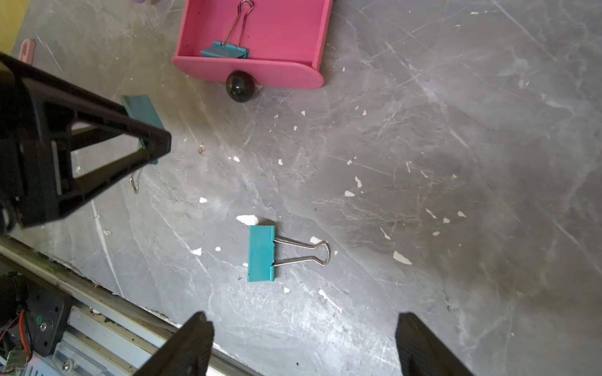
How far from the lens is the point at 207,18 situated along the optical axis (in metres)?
0.301

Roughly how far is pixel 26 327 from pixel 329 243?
40.4 cm

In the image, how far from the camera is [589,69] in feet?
0.664

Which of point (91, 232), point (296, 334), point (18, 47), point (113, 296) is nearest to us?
point (296, 334)

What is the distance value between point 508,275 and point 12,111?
0.334 m

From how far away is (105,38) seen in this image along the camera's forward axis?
14.96 inches

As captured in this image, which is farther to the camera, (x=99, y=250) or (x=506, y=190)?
(x=99, y=250)

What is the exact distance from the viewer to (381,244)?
0.227 meters

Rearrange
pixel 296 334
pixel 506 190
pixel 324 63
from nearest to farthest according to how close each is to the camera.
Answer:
pixel 506 190 → pixel 296 334 → pixel 324 63

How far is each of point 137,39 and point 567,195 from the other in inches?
20.78

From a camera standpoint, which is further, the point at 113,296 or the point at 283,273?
the point at 113,296

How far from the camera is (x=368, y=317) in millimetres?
221

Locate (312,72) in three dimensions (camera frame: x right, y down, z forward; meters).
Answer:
(0.010, -0.101, 0.228)

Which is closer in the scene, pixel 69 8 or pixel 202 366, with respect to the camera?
pixel 202 366

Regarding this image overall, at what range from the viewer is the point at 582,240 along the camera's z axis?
0.188m

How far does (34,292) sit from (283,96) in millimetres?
406

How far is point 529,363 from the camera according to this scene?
18.7cm

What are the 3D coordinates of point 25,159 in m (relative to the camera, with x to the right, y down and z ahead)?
(-0.135, -0.013, 0.118)

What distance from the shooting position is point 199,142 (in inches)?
11.80

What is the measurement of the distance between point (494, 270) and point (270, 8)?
333mm

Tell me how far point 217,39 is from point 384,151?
0.239m

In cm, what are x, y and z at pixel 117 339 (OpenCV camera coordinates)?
(-21.7, 16.6, 28.8)

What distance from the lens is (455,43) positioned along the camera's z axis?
0.234m
